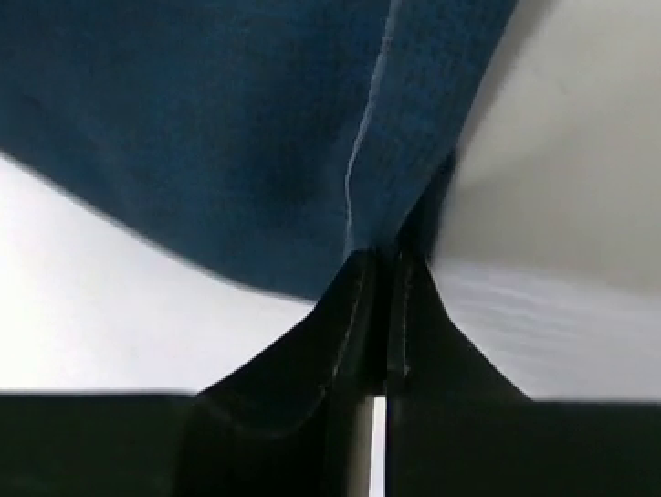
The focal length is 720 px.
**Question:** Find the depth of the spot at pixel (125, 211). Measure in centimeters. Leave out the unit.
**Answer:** 19.6

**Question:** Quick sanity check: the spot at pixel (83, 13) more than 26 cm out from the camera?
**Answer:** nope

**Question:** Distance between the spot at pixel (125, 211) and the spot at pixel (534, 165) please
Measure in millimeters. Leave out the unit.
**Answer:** 112

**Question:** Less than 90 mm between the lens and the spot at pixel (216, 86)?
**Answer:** nope

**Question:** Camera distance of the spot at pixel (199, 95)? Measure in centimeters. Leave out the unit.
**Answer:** 15.8

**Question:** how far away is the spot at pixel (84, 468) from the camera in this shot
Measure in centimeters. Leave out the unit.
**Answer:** 3.4

